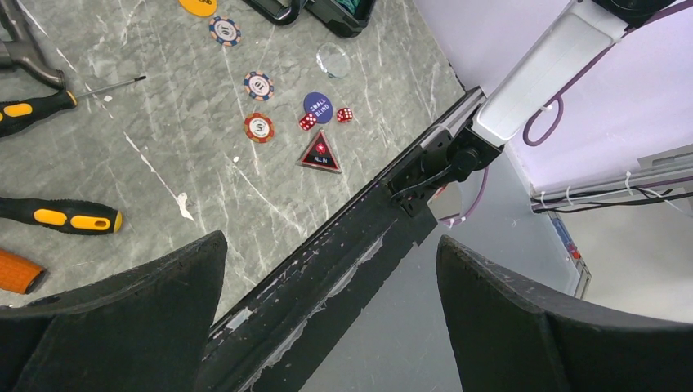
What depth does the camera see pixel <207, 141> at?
41.2 cm
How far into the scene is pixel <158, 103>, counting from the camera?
38.9 cm
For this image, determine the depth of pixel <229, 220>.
40.9 cm
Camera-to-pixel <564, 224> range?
88.8 cm
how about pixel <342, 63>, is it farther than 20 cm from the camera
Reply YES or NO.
YES
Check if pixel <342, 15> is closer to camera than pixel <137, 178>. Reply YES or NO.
NO
